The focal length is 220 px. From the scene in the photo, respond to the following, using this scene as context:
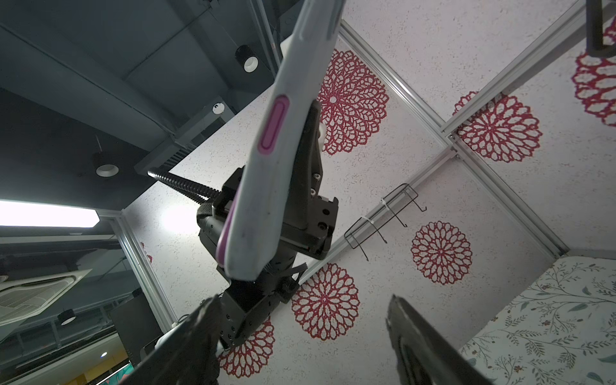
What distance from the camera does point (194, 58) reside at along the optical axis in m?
2.612

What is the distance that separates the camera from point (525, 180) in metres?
0.566

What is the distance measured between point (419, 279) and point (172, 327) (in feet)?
2.551

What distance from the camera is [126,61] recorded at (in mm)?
2221

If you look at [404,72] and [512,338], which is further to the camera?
[404,72]

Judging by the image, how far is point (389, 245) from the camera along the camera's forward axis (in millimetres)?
662

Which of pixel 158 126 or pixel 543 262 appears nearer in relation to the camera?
pixel 543 262

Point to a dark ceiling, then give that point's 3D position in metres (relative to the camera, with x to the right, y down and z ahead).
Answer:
(150, 50), at (-1.660, -1.364, 2.286)

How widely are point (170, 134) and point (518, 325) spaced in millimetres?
3075

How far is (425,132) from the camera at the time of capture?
70.8 centimetres

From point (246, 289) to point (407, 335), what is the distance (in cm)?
20.9

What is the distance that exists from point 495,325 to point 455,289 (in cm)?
11.0

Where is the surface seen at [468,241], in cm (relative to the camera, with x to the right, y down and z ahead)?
(48.3, 15.2, 63.9)

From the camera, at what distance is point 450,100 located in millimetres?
609

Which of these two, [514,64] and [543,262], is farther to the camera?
[543,262]

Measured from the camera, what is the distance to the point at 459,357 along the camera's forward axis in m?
0.064

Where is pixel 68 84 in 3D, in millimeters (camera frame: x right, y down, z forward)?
(-1814, -730, 1633)

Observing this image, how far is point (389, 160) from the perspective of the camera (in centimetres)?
70.8
